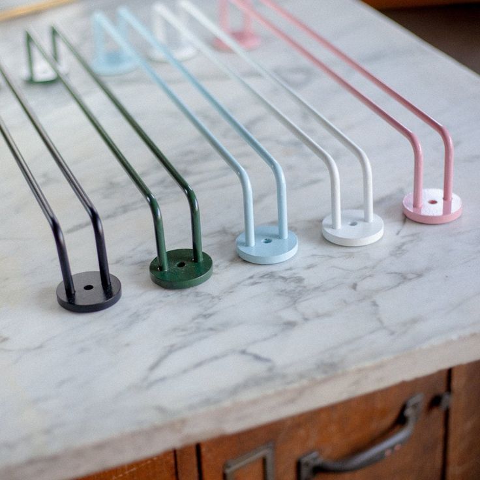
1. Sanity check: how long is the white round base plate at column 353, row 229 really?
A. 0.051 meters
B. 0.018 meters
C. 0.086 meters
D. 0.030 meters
A
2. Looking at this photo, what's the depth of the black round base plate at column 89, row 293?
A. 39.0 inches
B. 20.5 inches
A
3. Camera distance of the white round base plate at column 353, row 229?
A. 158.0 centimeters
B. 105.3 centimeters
B
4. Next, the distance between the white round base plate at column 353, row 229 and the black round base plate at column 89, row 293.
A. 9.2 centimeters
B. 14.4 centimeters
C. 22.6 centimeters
C
